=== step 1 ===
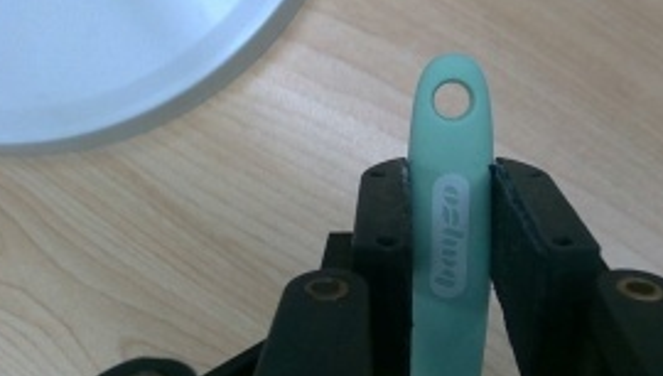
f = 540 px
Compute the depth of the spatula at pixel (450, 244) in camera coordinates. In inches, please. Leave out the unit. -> 3.8
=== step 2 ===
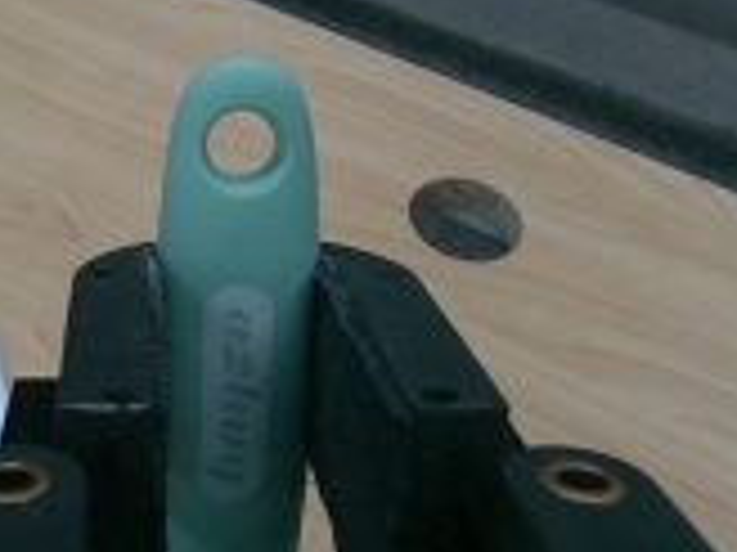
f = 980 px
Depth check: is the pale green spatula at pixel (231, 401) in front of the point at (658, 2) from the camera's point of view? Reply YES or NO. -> YES
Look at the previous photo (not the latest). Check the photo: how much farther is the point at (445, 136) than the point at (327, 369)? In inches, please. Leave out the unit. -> 1.5
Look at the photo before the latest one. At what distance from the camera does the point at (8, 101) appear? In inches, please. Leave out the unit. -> 7.6
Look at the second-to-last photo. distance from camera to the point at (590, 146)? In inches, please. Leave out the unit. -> 6.6
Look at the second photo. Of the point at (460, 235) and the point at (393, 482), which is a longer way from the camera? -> point at (460, 235)
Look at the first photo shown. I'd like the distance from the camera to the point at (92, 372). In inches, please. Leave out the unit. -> 7.1
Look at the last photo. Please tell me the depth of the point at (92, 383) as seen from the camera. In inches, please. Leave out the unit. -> 2.9
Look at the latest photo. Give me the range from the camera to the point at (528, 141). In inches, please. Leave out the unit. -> 19.1
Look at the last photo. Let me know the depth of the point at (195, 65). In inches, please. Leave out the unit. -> 19.0
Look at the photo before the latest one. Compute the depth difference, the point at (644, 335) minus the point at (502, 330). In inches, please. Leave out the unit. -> -4.1
